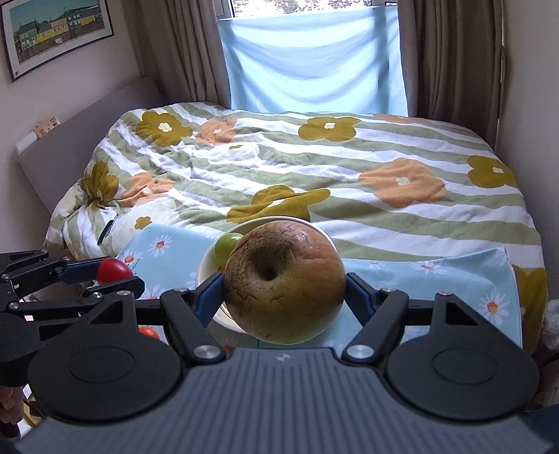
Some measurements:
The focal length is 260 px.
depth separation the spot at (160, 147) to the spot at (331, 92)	10 in
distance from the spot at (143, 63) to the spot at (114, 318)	75 in
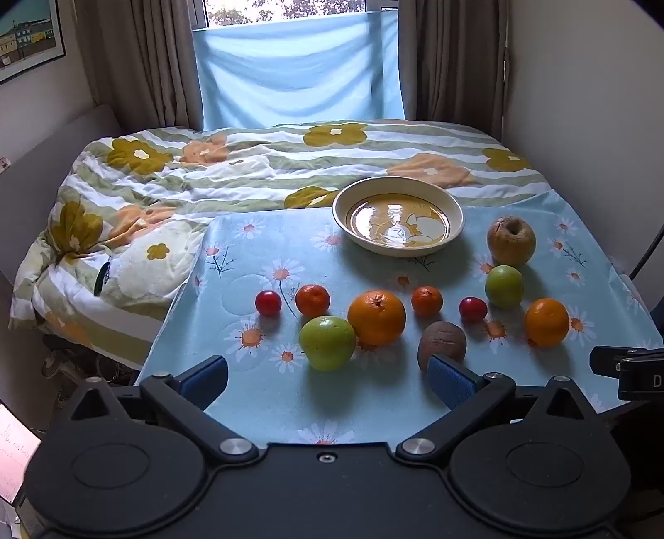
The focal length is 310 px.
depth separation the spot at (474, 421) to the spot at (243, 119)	57 in
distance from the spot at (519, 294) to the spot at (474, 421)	12 in
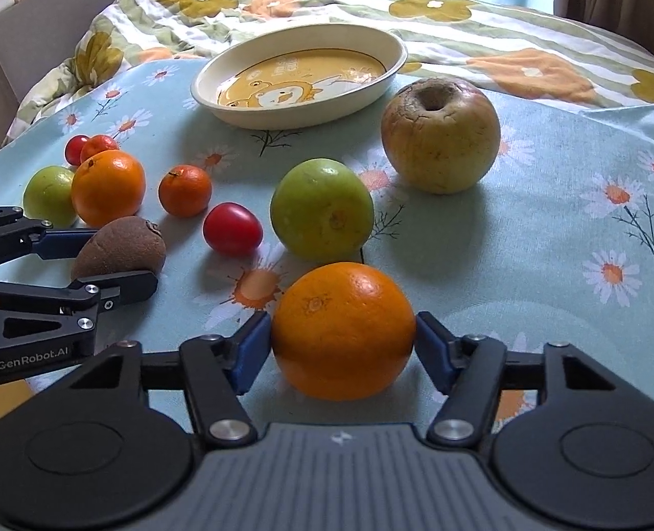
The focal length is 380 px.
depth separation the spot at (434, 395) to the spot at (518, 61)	20 in
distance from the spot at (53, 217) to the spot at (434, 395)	11 in
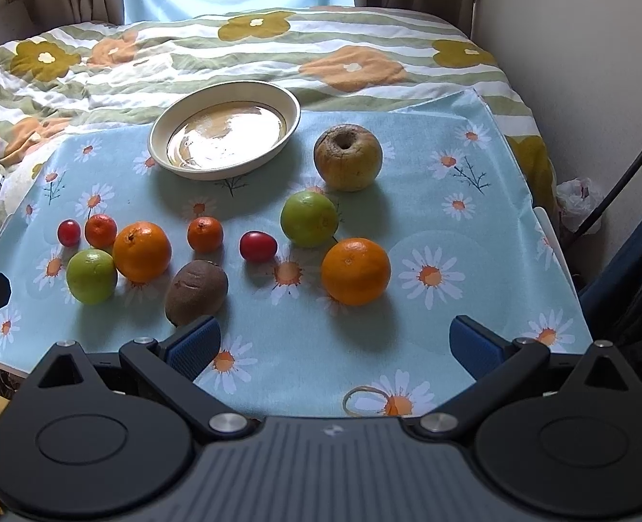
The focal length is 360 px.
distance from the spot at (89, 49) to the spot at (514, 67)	64 in
